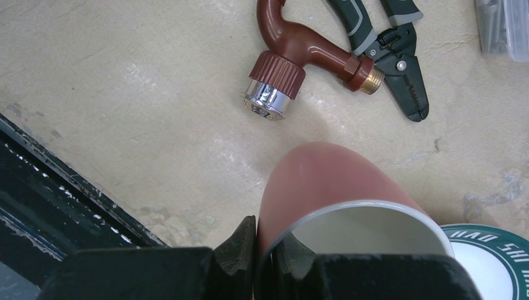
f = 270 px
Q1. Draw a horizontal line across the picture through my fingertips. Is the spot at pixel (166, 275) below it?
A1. Yes.

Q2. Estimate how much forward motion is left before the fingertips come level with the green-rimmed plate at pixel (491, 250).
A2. 2.7 centimetres.

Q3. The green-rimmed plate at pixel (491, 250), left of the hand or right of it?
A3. Right.

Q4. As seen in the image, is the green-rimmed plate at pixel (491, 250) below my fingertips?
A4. Yes.

